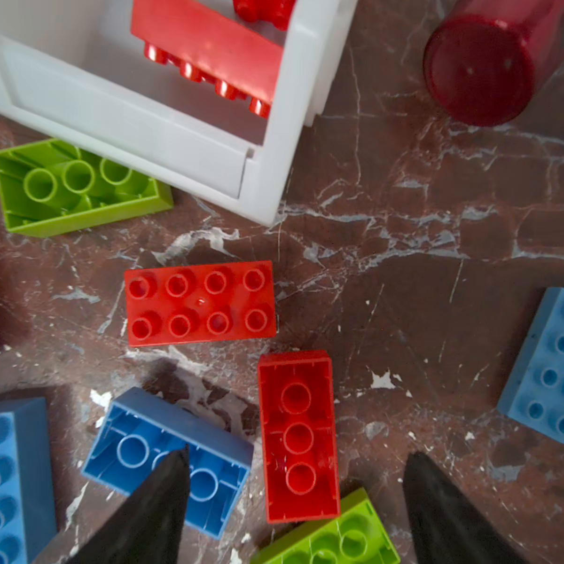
Query: If we cropped this photo down to only its right half, would the blue lego at column 559, row 363 still be in it?
Result: yes
Query: After a quarter turn clockwise of the image, which of the lime green lego at column 64, row 191 or the blue lego at column 559, row 363 lies closer to the right edge?
Result: the lime green lego
Query: In the picture, if the red lego at column 293, row 374 slid a little to the left, would the sideways gap between the red lego at column 293, row 374 and the blue lego at column 559, row 363 widen?
Result: yes
Query: If I add a logo on one half, which half makes it overlap the lime green lego at column 64, row 191, right or left?
Result: left
Query: If this shot were displayed unmirrored, unlike a selfie preview, is the red lego at column 293, row 374 on the right or left of the lime green lego at column 64, row 191?
Result: right
